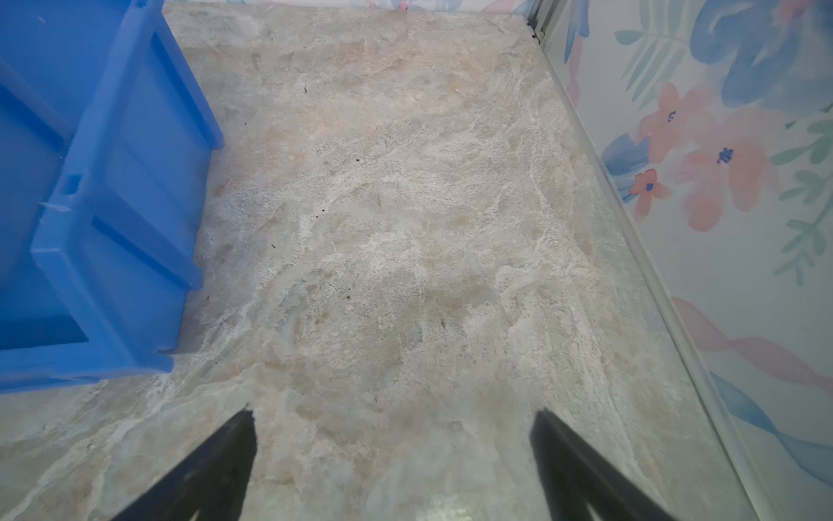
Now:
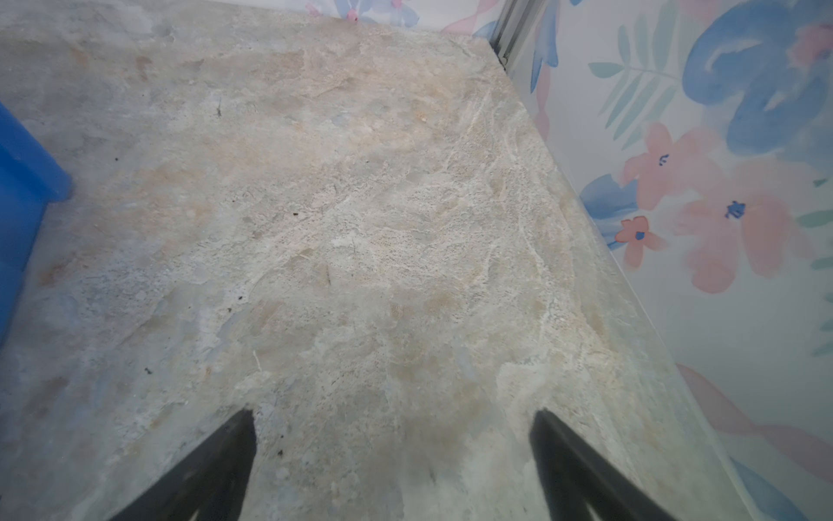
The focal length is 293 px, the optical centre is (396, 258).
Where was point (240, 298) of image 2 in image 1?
[323, 211]
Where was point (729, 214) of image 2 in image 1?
[720, 159]
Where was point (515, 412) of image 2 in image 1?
[507, 296]
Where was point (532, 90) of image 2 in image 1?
[566, 60]
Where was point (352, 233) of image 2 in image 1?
[396, 174]
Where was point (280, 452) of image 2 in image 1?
[348, 297]
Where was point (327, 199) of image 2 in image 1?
[380, 150]
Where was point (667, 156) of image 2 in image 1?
[674, 113]
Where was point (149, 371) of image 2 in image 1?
[273, 246]
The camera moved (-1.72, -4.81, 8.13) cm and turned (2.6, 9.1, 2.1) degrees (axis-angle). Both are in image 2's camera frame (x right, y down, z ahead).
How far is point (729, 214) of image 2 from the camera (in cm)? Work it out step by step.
Match in image 1: (720, 159)
Lens distortion: small
Without the rotation = (720, 159) rotated by (-2.6, -9.1, -2.1) degrees = (625, 177)
Parallax in x = 625 - 729 = -104 px
Pixels from centre = 625 - 396 = 229 px
Depth = (focal length · move right - pixels from centre · move ahead) / parallax = (293 · (-1.72) - 229 · 8.13) / (-104) = (-503.96 - 1861.77) / (-104) = -2365.73 / (-104) = 22.7 cm
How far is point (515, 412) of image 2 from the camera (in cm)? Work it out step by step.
Match in image 1: (507, 296)
Lens distortion: small, but non-square pixels can throw off triangulation
Depth ≈ 17.6 cm
